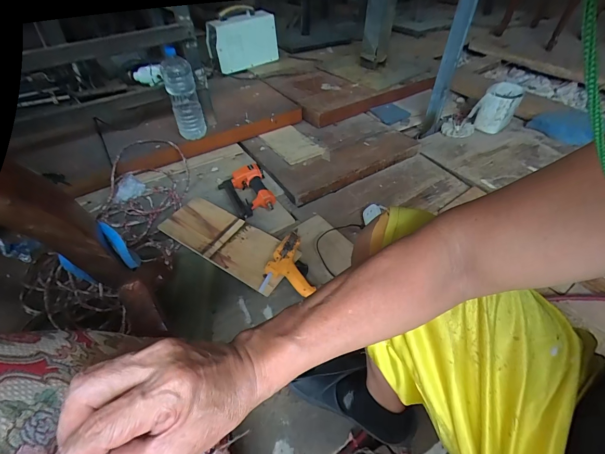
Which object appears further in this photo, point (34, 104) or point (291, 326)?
point (34, 104)

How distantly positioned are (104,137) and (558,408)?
1560 mm

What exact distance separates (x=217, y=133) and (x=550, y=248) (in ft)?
4.424

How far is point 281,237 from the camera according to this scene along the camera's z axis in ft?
3.148

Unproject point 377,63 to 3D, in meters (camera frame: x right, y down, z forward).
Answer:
(0.423, -0.919, 1.760)

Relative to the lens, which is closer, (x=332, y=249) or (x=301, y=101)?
(x=332, y=249)

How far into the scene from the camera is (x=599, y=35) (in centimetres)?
187.1

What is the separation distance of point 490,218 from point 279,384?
21.1cm

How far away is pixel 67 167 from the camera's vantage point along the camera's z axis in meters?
1.066

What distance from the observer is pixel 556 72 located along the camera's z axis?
73.24 inches

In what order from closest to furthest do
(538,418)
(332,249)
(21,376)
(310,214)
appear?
(21,376), (538,418), (332,249), (310,214)

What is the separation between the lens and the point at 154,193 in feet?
3.713

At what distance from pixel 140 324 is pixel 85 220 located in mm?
230

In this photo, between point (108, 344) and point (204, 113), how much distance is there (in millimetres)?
1175

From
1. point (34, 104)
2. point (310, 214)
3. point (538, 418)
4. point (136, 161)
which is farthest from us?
point (34, 104)

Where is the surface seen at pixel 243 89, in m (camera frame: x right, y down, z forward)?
(-0.315, -0.735, 1.668)

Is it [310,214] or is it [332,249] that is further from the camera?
[310,214]

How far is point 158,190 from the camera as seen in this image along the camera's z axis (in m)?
1.143

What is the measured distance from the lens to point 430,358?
0.337 m

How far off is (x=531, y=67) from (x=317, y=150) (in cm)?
171.8

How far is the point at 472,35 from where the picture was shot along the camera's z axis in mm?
2201

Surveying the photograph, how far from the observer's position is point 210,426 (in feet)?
0.687

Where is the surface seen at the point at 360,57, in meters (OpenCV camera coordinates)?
(0.335, -0.982, 1.807)
